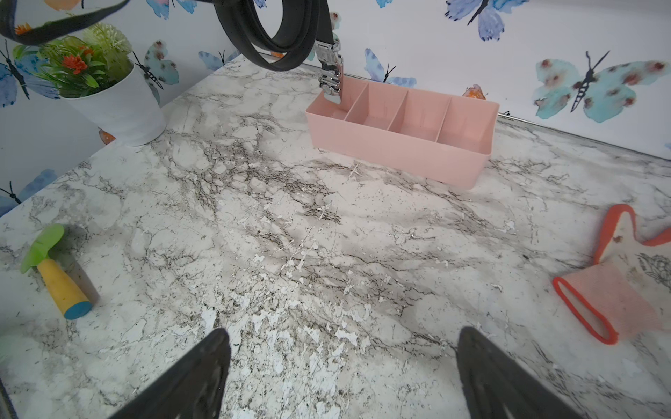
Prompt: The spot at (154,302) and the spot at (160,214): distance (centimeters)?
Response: 14.4

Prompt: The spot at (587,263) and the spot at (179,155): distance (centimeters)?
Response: 67.1

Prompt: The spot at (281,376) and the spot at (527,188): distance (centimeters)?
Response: 41.7

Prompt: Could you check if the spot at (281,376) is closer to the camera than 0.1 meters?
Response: no

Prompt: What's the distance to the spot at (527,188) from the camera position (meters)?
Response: 0.358

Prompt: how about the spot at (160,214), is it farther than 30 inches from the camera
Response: no

